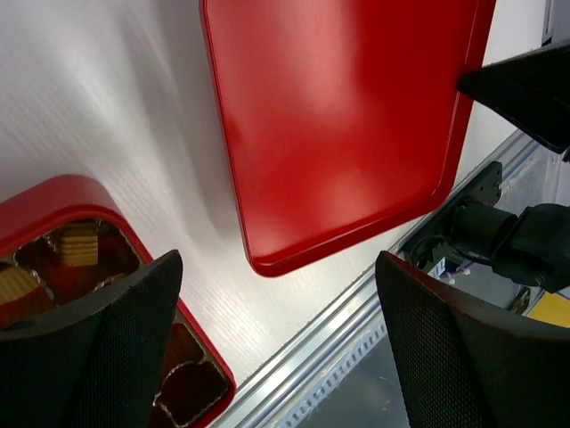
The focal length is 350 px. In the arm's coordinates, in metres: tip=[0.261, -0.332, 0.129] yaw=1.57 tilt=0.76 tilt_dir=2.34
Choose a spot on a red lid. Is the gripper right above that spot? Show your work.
Red lid: pixel (345, 115)
Where the gripper would land: (183, 192)
Error right in the image: about 0.090 m
Error up in the image: about 0.050 m
Image right, in the arm's axes = (cos(yaw), sin(yaw)) = (cos(1.57), sin(1.57)) = (0.001, 1.000)
Image up, in the arm's axes = (-sin(yaw), cos(yaw)) = (-1.000, 0.001)
Move = error right * image right + error up * image up = 0.090 * (0.001, 1.000) + 0.050 * (-1.000, 0.001) = (-0.050, 0.090) m
Target = tip + move = (0.261, -0.332) + (-0.050, 0.090) = (0.211, -0.242) m
Length of the move = sqrt((-0.050)^2 + 0.090^2) = 0.103 m
Lined up (within 0.02 m)? 0.103 >= 0.02, so no
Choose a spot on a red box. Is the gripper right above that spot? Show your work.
Red box: pixel (64, 200)
Where the gripper would land: (183, 192)
Error right in the image: about -0.069 m
Error up in the image: about 0.020 m (measured in the arm's xy plane; from this camera angle, the point appears below the landing spot)
Image right, in the arm's axes = (cos(yaw), sin(yaw)) = (cos(1.57), sin(1.57)) = (0.001, 1.000)
Image up, in the arm's axes = (-sin(yaw), cos(yaw)) = (-1.000, 0.001)
Move = error right * image right + error up * image up = -0.069 * (0.001, 1.000) + 0.020 * (-1.000, 0.001) = (-0.020, -0.069) m
Target = tip + move = (0.261, -0.332) + (-0.020, -0.069) = (0.241, -0.401) m
Length of the move = sqrt((-0.020)^2 + (-0.069)^2) = 0.072 m
Lined up (within 0.02 m)? 0.072 >= 0.02, so no
